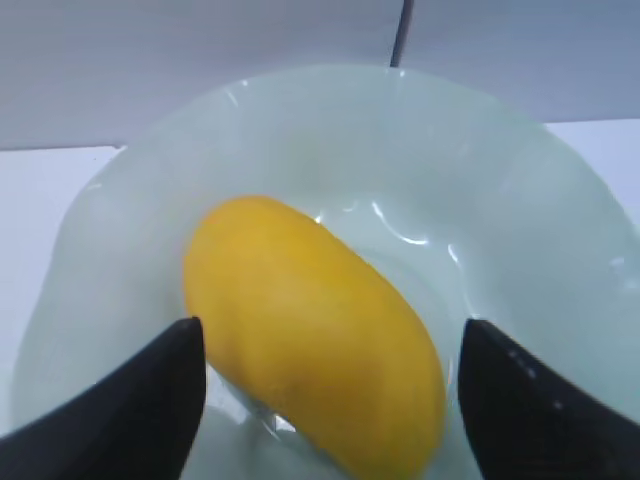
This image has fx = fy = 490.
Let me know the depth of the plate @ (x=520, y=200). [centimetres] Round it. 23
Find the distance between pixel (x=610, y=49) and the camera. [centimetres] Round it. 26
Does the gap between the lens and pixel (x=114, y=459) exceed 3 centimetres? Yes.
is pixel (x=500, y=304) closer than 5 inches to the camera No.
